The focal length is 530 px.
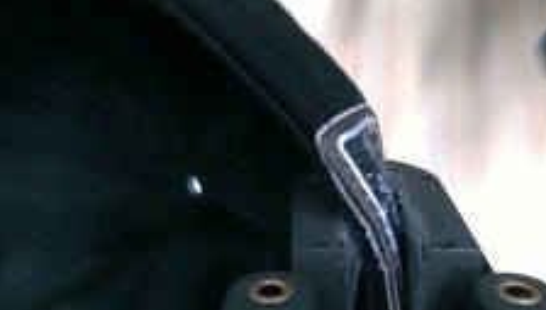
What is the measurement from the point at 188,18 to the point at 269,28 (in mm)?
13

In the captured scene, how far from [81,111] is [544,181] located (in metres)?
0.184

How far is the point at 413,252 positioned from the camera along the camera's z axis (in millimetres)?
82

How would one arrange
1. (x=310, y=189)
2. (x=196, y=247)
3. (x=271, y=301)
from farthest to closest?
1. (x=196, y=247)
2. (x=310, y=189)
3. (x=271, y=301)

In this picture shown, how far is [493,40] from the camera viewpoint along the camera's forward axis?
0.781ft

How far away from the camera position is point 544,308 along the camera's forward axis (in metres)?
0.065

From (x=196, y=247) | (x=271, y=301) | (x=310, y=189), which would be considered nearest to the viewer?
(x=271, y=301)

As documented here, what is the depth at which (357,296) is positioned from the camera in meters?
0.085

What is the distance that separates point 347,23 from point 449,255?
191 mm

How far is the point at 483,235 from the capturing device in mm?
197

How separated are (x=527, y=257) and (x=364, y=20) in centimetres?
12.9

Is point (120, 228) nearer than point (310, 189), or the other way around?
point (310, 189)

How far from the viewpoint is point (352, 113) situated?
0.280ft

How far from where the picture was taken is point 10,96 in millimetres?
210

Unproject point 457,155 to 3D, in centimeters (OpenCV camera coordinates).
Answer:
(7.6, 0.0, 21.4)

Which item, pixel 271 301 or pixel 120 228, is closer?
pixel 271 301

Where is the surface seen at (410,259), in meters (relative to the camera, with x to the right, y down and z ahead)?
(0.022, 0.017, 0.083)

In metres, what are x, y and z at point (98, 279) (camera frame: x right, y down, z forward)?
(-0.065, 0.047, 0.202)

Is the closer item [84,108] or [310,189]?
[310,189]

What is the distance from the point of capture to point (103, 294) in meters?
0.200

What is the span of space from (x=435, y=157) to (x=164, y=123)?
10.8 cm

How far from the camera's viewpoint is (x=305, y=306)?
0.223ft

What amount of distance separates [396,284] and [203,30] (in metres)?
0.051
